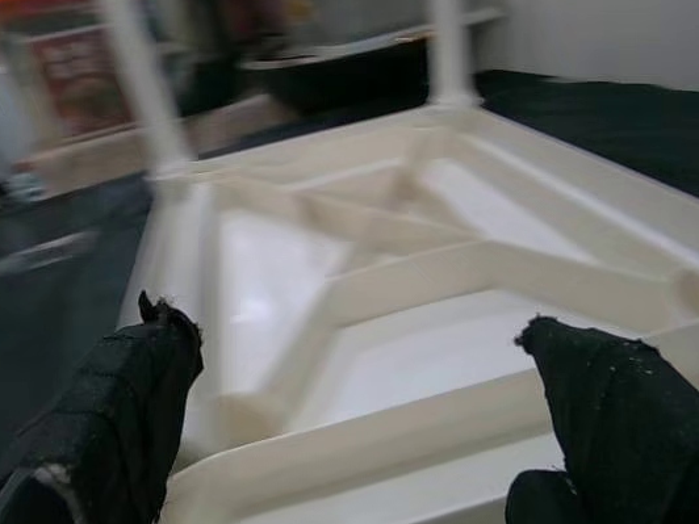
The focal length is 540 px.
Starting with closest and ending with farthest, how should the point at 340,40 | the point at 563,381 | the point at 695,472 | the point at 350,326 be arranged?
the point at 695,472
the point at 563,381
the point at 350,326
the point at 340,40

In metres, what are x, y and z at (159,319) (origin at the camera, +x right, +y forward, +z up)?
(-0.034, 0.095, -0.010)

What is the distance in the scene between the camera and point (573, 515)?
0.281 feet

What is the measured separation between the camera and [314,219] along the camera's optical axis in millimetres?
450

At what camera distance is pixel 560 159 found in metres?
0.42

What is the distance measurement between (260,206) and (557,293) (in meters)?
0.28

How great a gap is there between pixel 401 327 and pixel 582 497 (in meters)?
0.22

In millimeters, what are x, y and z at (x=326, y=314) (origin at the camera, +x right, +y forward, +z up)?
(-13, 306, -30)

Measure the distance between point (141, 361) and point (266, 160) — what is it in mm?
499

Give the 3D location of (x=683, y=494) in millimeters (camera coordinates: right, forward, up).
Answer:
(39, 64, -27)

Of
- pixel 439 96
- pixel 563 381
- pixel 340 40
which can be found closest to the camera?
pixel 563 381

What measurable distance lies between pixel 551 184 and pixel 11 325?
1.437ft

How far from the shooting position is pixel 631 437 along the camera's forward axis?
0.07 metres

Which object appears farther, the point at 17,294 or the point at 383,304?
the point at 17,294

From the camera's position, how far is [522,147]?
0.47 meters

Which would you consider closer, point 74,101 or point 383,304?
point 383,304

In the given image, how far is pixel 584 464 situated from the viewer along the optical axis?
84mm

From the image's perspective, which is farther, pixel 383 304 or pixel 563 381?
pixel 383 304

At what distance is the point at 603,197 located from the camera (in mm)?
370

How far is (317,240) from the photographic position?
42.7 centimetres

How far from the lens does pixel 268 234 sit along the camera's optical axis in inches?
17.86

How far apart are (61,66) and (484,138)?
2.640ft
